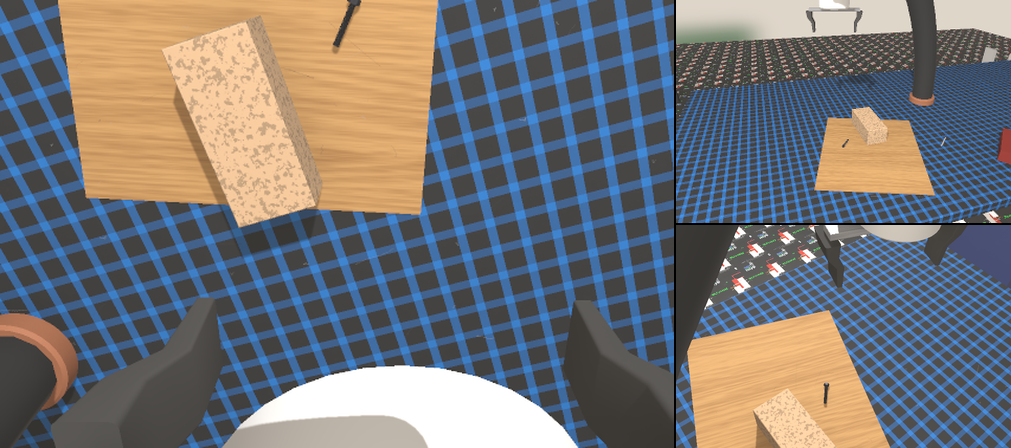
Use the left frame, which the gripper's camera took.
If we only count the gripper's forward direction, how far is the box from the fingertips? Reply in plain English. Measured along the approach axis, the fingertips are short of the box by 9.6in.
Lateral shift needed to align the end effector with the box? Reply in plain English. Measured left/right from the fingertips, the box sits 3.6in left.
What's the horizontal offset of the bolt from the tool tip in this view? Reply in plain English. The arm's lateral step to align the jaws with the bolt is 1.1in left.
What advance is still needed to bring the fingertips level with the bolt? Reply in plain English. The forward offset of the bolt from the gripper's fingertips along the gripper's axis is 11.3in.
